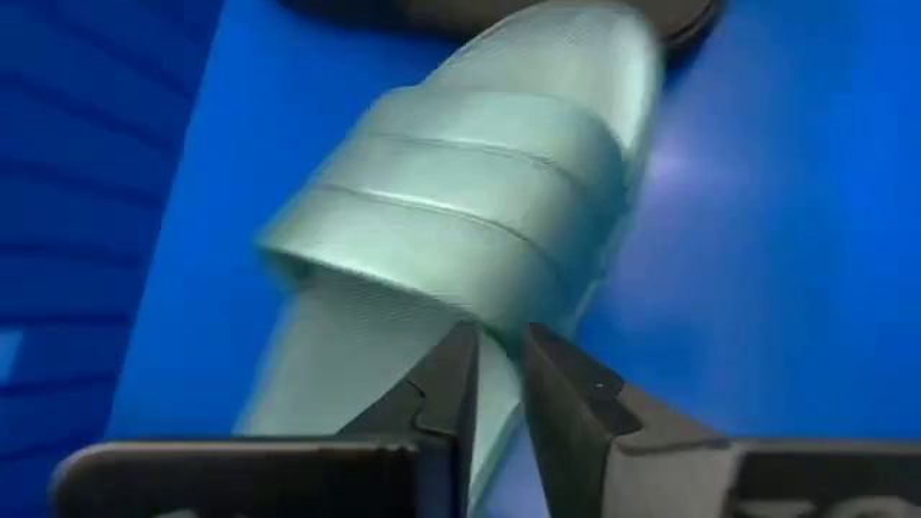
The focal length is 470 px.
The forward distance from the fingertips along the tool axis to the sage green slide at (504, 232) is 1.3 centimetres.
